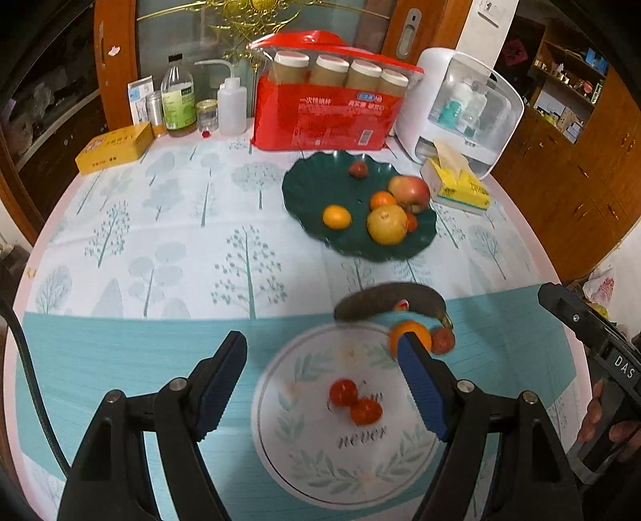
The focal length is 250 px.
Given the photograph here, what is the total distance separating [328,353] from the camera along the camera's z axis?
0.242 metres

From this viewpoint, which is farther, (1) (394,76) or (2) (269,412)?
(1) (394,76)

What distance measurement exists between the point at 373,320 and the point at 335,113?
35.2 cm

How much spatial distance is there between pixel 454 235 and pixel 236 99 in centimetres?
48.7

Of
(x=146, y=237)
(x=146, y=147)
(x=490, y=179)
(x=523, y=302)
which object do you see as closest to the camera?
(x=146, y=237)

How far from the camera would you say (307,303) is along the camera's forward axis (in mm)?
269

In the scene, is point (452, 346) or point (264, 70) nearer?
point (452, 346)

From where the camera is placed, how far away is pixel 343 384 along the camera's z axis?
20.7 centimetres

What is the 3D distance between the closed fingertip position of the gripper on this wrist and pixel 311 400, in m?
0.121

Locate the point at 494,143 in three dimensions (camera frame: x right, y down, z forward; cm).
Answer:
(41.7, -30.6, 41.6)

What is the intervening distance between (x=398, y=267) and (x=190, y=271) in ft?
0.868

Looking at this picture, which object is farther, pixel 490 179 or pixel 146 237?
pixel 490 179

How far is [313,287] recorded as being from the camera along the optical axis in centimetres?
28.1

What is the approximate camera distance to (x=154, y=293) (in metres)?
0.240

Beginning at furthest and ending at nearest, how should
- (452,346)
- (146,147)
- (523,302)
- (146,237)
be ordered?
(146,147)
(523,302)
(146,237)
(452,346)

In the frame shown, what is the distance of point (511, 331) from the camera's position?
29.3cm

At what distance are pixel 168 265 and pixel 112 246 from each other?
0.112 meters

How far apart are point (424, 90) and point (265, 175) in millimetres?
371

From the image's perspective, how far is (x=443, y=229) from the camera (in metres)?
0.383

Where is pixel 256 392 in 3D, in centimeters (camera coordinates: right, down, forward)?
(-5.9, 11.4, 20.8)

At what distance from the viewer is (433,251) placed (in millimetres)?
350

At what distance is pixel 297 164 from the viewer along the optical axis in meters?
0.367

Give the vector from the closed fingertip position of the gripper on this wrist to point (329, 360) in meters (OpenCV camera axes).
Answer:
(0.011, 0.055, 0.108)

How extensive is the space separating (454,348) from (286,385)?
0.207m

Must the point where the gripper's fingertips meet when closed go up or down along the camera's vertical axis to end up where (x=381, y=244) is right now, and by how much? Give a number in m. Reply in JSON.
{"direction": "up", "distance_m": 0.070}

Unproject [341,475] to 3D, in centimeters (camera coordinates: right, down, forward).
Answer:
(2.2, 19.2, 17.4)

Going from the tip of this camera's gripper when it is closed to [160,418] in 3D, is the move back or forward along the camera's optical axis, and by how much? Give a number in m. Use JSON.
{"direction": "back", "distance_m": 0.078}
